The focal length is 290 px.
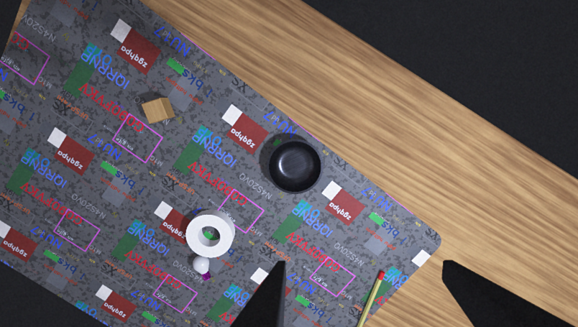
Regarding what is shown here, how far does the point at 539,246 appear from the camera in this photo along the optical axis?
1.402 feet

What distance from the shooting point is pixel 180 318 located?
46.3 centimetres

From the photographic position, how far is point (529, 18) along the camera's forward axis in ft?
3.36

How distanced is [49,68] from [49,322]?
1.51 m

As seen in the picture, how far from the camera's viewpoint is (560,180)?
1.325ft

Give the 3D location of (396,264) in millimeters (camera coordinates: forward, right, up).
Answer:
(436, 162, -152)

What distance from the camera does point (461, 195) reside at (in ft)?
1.35

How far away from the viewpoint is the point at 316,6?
1026mm

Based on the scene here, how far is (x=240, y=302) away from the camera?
0.46 metres

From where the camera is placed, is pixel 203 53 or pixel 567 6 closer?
pixel 203 53

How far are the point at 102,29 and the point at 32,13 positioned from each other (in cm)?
8.8

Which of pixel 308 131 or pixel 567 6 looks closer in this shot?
pixel 308 131

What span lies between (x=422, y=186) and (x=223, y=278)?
1.066 feet

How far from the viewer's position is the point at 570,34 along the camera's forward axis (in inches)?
40.69

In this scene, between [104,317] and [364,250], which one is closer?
[364,250]

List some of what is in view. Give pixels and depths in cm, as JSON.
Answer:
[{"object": "block", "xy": [158, 110], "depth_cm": 36.3}, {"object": "bowl", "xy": [295, 166], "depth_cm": 40.0}, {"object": "pencil", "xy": [370, 301], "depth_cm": 44.3}, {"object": "bulb", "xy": [202, 266], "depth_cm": 41.7}]

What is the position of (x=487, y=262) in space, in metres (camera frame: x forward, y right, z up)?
(0.434, 0.299, -0.148)

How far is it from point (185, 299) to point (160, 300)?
0.130 feet
